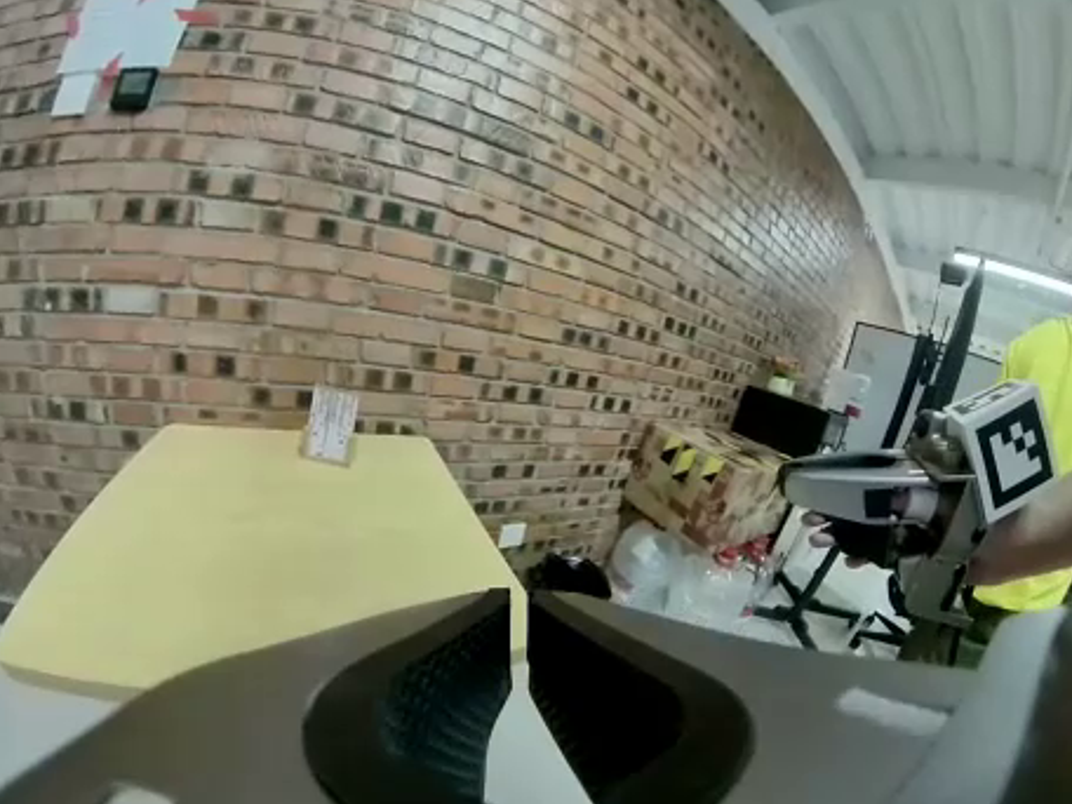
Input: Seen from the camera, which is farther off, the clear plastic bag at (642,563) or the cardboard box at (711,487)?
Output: The clear plastic bag.
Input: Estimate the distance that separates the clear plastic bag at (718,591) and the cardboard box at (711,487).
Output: About 49.8 centimeters.
